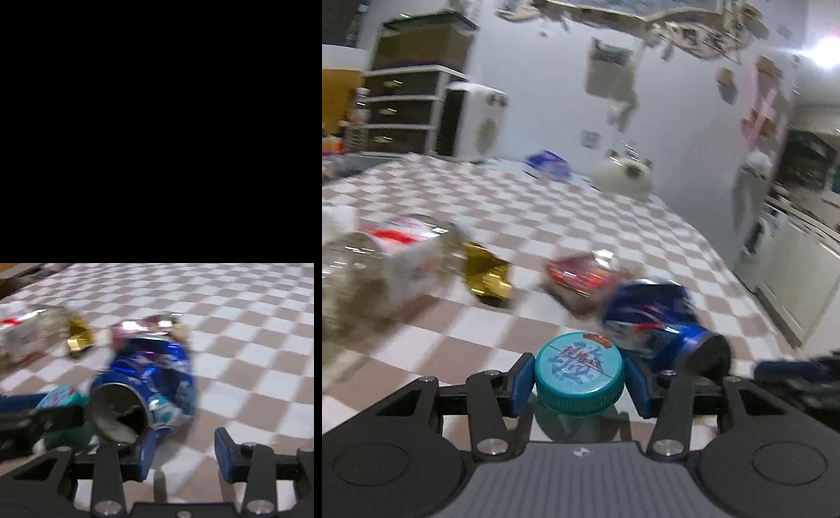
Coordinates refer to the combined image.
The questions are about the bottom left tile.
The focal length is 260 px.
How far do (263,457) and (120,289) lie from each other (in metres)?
0.486

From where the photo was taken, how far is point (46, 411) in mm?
159

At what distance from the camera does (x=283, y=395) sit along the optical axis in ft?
0.720

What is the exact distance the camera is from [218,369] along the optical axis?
0.866ft

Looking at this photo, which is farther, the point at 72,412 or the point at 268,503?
the point at 72,412

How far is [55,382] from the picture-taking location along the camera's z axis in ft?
0.935

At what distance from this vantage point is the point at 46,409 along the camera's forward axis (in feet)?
0.527

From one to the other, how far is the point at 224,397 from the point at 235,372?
38 millimetres

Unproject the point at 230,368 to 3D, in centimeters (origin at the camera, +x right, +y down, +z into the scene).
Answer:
(7.6, -2.3, 26.3)

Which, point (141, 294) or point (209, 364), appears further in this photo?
point (141, 294)

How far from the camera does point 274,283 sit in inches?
17.17

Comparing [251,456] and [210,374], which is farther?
[210,374]

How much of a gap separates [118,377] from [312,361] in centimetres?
20.7

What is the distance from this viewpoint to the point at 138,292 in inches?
18.42

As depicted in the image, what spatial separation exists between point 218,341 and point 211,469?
17.4 cm

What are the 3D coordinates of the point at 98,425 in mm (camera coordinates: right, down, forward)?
(-42, 26, 183)

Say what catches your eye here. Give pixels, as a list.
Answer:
- teal cap (61, 397)

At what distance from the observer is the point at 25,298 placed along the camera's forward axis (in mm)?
554
